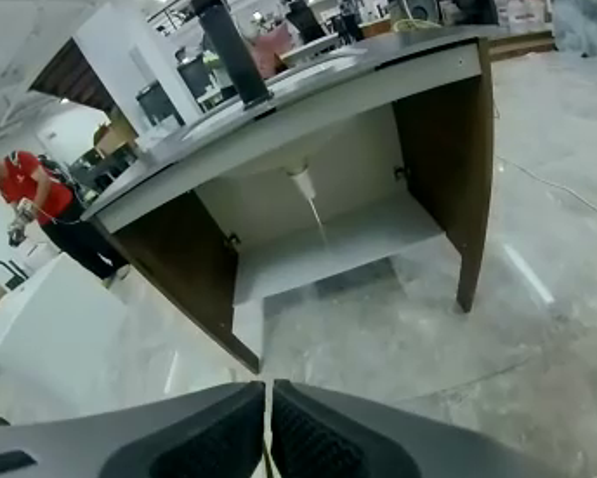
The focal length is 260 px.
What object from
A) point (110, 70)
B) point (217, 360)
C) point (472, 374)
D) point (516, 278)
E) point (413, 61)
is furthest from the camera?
point (110, 70)

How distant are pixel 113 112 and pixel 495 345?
4726 mm

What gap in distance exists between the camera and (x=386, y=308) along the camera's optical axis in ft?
2.907

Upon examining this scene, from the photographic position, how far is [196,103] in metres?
3.230

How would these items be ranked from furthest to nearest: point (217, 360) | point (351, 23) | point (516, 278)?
point (351, 23) → point (217, 360) → point (516, 278)

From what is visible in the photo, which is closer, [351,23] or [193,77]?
[193,77]

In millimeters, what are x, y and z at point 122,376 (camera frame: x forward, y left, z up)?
(1115, 931, -728)

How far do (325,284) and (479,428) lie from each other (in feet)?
2.396

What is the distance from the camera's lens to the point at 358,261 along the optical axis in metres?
0.815

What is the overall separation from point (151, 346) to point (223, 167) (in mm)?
1232

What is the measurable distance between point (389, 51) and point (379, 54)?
1.7 cm

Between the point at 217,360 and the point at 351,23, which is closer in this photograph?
the point at 217,360

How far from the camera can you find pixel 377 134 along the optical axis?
85.8cm

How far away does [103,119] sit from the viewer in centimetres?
398.9

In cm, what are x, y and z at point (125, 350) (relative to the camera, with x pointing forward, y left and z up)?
(126.1, 99.6, -64.1)

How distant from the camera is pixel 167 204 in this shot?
2.343 ft

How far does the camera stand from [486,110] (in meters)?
0.386

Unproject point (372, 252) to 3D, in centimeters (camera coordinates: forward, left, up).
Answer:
(81.9, -23.3, -4.3)

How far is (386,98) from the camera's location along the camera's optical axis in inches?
14.63

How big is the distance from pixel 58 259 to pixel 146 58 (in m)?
2.897

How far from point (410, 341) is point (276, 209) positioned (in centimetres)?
65.6

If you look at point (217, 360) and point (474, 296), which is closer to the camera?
point (474, 296)

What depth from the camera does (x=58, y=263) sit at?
3.945ft
